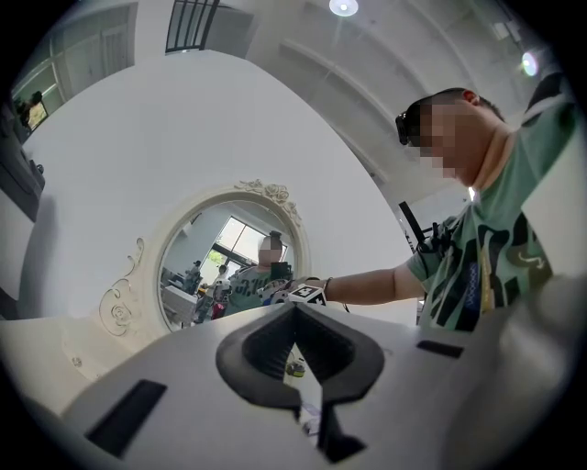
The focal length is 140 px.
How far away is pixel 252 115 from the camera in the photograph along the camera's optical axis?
2.213ft

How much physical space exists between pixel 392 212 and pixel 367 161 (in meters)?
3.842

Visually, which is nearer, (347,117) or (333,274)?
(333,274)

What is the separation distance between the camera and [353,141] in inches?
152.62

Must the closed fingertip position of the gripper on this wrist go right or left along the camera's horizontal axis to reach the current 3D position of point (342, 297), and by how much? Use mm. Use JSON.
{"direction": "right", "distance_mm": 124}

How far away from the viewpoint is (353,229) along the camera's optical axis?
800 mm

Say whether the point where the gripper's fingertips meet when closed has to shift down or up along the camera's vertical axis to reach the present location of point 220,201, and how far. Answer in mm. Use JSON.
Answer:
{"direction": "up", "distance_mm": 174}

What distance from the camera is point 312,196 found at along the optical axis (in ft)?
2.277

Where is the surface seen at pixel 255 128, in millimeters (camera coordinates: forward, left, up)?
(645, 214, 595)

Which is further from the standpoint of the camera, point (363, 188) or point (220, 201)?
point (363, 188)

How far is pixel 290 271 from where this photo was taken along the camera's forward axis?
1.735 feet

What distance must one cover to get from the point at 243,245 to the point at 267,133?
642 millimetres

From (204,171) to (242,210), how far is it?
0.209m

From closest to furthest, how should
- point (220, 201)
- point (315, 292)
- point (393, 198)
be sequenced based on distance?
point (315, 292), point (220, 201), point (393, 198)

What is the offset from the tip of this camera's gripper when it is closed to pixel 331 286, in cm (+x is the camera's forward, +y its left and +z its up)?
(24.5, -9.4, -8.8)

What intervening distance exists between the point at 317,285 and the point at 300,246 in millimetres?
206

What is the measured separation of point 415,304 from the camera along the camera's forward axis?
3.509 feet

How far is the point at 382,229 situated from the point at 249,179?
3.475 feet

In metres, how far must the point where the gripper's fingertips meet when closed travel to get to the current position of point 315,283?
0.281

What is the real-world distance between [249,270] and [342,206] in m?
0.645

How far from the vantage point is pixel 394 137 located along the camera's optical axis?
3.301m

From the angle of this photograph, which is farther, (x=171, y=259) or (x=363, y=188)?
(x=363, y=188)

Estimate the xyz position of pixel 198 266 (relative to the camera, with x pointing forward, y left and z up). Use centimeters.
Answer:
(39.0, 30.7, -10.3)

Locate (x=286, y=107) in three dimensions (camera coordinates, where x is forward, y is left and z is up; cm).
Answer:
(92.6, 6.1, 107.3)

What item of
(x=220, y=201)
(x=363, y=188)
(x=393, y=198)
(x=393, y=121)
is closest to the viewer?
(x=220, y=201)

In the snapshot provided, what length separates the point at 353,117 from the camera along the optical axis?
3393 mm

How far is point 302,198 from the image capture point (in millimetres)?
651
